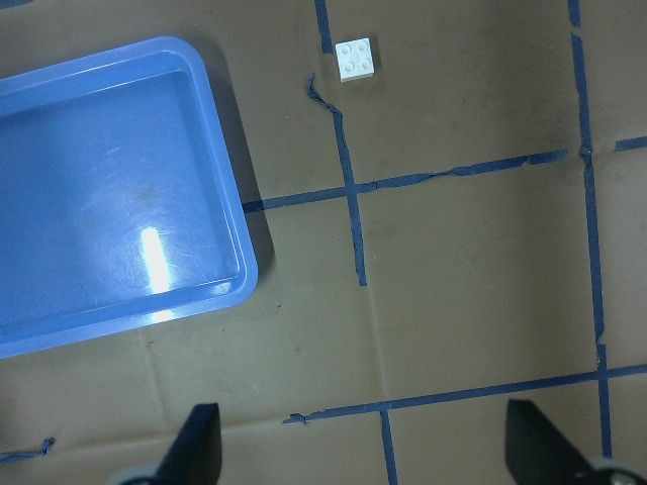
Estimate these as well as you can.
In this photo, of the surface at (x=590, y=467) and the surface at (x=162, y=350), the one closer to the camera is the surface at (x=590, y=467).
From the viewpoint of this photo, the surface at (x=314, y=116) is 469 mm away.
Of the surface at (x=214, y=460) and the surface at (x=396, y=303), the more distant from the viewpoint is the surface at (x=396, y=303).
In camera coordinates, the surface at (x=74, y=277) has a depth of 503 mm.
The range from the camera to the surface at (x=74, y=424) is 533 mm.
